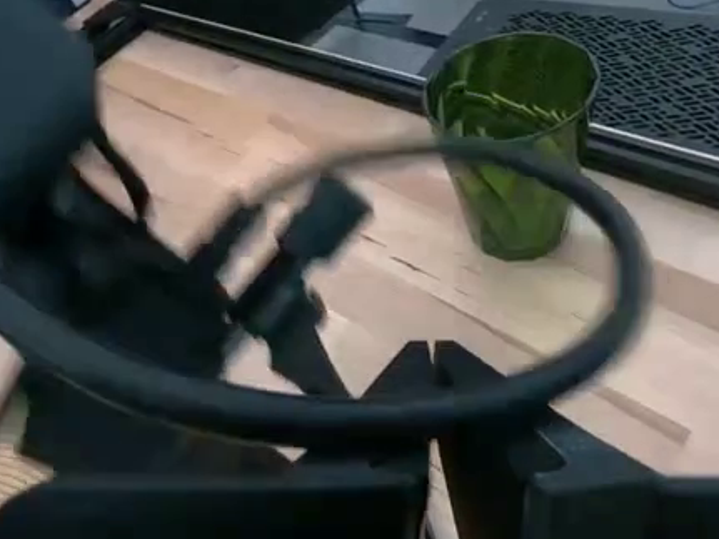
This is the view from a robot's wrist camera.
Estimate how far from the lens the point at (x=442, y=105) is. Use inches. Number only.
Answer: 11.6
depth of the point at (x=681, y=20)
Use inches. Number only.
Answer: 25.4
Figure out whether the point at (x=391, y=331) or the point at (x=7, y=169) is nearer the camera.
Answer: point at (x=7, y=169)
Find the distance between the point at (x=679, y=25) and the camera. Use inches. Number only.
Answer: 25.3
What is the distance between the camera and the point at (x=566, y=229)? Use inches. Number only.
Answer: 13.2
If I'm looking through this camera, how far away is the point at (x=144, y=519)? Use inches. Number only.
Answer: 1.4
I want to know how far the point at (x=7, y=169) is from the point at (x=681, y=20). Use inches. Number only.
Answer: 29.9
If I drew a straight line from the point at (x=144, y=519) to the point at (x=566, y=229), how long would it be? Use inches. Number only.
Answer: 13.2
